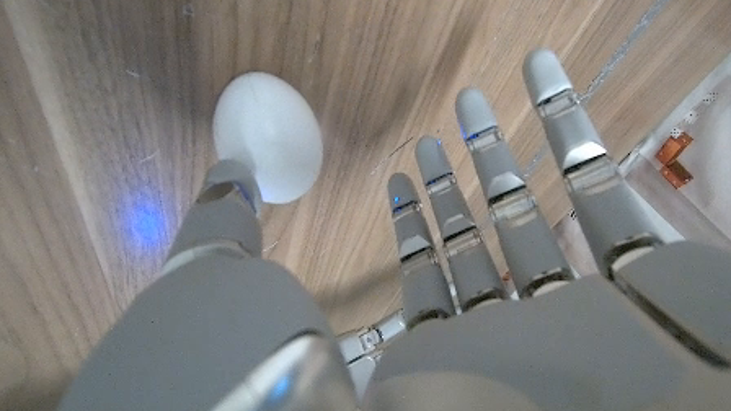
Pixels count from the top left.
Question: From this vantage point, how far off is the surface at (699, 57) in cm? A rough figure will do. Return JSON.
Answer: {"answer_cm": 36}

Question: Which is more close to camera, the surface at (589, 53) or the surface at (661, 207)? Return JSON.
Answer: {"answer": "surface at (589, 53)"}

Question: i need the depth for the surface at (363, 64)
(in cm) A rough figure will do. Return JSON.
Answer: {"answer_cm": 18}

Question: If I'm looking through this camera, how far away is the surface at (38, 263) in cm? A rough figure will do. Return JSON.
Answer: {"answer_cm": 19}

